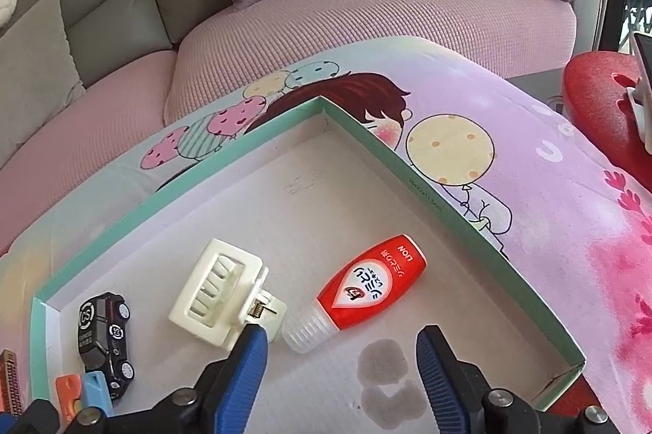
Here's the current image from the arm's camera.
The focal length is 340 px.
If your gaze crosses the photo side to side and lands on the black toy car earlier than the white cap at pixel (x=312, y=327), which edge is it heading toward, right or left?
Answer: right
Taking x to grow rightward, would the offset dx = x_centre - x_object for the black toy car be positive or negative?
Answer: positive
